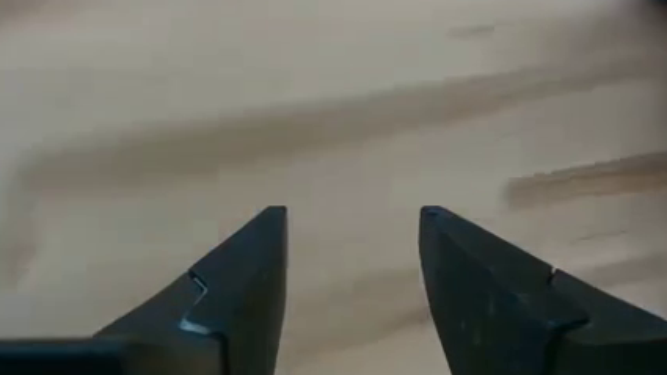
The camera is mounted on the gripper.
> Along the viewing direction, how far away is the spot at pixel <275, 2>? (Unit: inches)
7.2
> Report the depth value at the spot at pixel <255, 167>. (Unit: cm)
18.9
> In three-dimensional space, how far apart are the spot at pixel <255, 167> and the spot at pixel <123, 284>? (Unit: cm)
6.4
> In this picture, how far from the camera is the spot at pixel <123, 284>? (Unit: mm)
187
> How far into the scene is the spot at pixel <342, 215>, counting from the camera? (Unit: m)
0.198
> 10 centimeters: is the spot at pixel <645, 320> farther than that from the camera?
no
